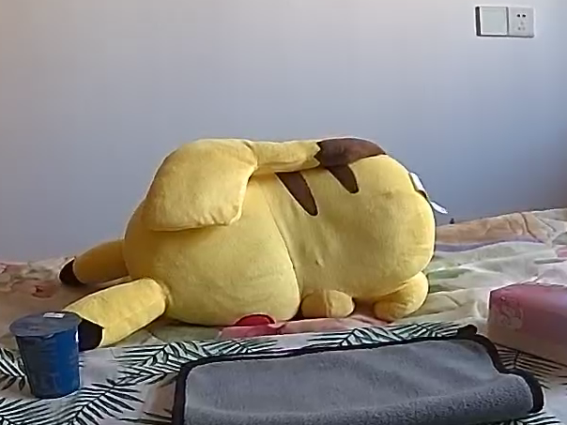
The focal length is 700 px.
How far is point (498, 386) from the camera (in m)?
0.537
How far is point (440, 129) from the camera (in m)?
1.857
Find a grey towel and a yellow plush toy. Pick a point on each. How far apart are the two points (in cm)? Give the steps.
Grey towel: pixel (362, 393), depth ≈ 58.1 cm
Yellow plush toy: pixel (237, 228), depth ≈ 80.8 cm
Gap in the image plane ≈ 19.8 cm
Depth gap = 80.8 - 58.1 = 22.7 cm
Total distance = sqrt(gap in the image plane^2 + depth gap^2) = sqrt(19.8^2 + 22.7^2) = 30.1 cm
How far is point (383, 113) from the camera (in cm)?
183.4
